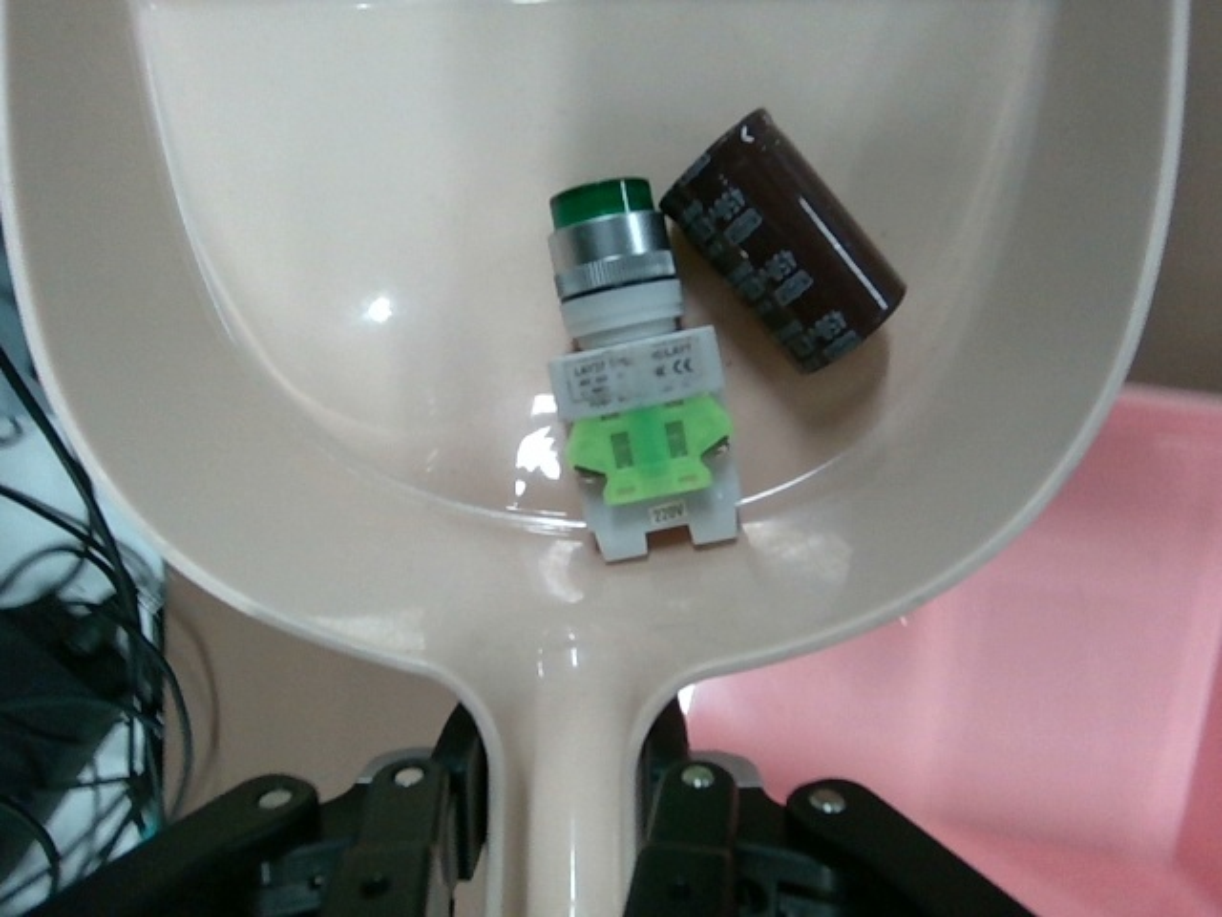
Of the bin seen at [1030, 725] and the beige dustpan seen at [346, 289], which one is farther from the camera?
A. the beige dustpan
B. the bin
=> B. the bin
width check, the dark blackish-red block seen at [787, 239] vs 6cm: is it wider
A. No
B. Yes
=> A. No
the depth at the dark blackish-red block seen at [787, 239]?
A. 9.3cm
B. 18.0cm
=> B. 18.0cm
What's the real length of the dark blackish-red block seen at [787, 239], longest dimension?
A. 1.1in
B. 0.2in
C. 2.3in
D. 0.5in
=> C. 2.3in
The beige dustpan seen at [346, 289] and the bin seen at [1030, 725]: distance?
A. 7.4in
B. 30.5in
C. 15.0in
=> C. 15.0in
